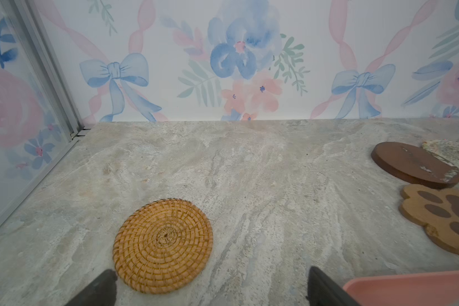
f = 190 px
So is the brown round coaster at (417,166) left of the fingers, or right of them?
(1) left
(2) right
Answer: (2)
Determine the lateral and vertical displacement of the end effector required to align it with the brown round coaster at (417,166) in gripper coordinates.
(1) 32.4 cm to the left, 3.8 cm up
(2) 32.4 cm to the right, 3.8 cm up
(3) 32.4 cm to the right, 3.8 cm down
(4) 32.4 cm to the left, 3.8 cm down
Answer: (3)
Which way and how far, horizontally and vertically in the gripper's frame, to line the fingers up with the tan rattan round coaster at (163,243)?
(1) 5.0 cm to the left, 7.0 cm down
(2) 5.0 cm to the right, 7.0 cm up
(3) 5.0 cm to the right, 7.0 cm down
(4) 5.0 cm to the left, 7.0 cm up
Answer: (1)
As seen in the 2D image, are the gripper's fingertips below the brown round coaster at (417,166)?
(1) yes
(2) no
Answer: (1)
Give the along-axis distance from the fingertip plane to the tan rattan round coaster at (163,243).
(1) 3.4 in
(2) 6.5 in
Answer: (1)
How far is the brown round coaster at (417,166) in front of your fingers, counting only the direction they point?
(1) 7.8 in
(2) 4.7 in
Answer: (1)
